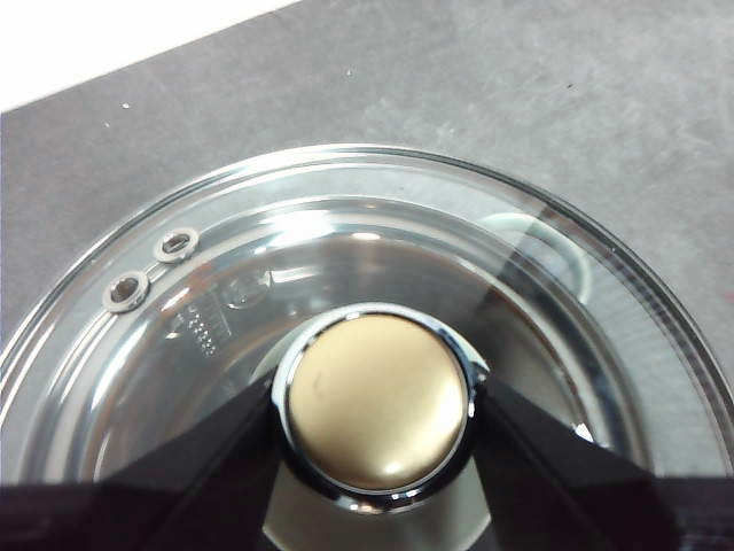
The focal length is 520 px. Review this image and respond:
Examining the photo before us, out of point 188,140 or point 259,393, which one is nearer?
point 259,393

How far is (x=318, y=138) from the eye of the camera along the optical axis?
0.48 metres

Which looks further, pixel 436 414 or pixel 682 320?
pixel 682 320

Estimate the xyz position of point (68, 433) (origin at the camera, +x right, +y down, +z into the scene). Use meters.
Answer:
(-0.091, 0.046, 0.155)

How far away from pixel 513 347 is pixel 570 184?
13.01 inches

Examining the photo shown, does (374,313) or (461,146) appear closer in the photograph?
(374,313)

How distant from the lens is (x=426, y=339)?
111mm

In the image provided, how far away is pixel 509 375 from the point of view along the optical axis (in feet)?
0.56

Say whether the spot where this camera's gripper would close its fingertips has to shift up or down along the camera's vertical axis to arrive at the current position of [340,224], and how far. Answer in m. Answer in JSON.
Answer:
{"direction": "up", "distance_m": 0.046}

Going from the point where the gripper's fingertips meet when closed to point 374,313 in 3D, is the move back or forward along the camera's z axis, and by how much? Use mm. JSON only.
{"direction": "back", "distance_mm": 18}

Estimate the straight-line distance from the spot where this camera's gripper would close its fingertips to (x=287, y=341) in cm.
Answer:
2.7

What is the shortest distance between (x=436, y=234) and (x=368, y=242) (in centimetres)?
2.5

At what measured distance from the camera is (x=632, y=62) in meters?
0.56

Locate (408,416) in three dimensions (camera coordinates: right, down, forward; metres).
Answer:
(0.007, 0.027, 0.102)

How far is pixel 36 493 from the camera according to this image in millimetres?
57

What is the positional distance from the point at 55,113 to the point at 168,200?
1.285 ft

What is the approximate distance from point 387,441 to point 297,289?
0.309ft

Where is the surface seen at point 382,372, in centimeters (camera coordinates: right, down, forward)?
(0.1, 2.0, 10.7)

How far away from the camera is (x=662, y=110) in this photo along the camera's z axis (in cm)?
51.4

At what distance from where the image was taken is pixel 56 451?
0.499 ft

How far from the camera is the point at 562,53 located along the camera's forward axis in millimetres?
561

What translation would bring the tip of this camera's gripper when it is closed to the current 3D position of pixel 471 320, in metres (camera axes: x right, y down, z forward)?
(0.033, -0.012, 0.046)

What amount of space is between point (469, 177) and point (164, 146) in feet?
1.18

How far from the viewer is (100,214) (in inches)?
16.61

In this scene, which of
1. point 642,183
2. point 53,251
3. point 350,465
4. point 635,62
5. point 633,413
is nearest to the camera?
point 350,465

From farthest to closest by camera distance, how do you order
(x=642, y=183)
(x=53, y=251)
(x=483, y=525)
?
(x=642, y=183)
(x=53, y=251)
(x=483, y=525)

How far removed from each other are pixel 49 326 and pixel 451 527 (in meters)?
0.14
